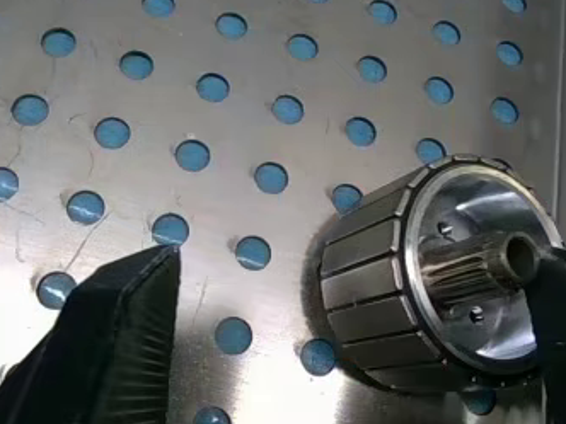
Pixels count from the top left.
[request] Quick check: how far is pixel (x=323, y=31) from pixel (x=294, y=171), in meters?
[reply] Approx. 0.034 m.
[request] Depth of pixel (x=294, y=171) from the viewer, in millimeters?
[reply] Approx. 131 mm.
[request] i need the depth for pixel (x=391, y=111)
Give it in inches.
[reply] Approx. 5.6 in.
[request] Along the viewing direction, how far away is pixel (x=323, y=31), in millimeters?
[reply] Approx. 144 mm.
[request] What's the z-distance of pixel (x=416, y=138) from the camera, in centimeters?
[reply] Approx. 14.1 cm.
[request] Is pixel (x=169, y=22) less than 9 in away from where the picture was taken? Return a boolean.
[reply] True
